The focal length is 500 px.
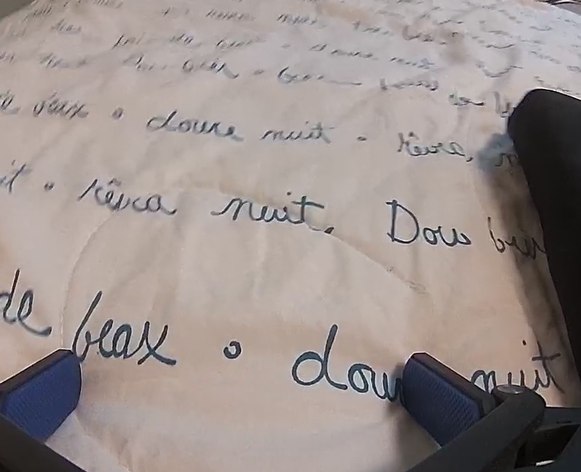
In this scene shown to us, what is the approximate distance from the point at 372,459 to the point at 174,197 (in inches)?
4.99

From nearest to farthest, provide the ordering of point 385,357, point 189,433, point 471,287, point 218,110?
point 189,433 < point 385,357 < point 471,287 < point 218,110

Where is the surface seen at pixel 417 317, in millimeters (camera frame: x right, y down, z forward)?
(41, 26, 158)

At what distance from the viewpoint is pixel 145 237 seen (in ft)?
0.582

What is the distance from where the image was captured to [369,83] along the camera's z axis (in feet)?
0.976

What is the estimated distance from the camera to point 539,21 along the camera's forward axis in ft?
1.681

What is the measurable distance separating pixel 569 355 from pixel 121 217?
0.170 metres

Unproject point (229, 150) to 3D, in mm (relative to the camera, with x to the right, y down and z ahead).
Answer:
(-28, -39, 228)

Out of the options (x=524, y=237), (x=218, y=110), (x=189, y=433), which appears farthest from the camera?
(x=218, y=110)

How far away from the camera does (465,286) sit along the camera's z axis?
6.76 inches

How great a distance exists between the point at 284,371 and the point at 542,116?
0.526ft

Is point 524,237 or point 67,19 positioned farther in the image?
point 67,19

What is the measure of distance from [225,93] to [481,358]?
199 millimetres

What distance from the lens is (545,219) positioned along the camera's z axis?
0.183 meters

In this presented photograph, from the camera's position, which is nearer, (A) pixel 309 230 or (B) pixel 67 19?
(A) pixel 309 230

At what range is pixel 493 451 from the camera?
0.075 m

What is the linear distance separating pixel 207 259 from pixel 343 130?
113mm

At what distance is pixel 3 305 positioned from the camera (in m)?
0.144

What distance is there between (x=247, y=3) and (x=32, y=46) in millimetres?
201

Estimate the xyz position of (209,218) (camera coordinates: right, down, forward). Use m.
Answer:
(-0.030, -0.007, 0.189)

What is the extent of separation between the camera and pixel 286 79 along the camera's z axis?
29.4 cm

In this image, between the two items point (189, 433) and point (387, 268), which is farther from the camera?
point (387, 268)

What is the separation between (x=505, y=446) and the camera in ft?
0.249
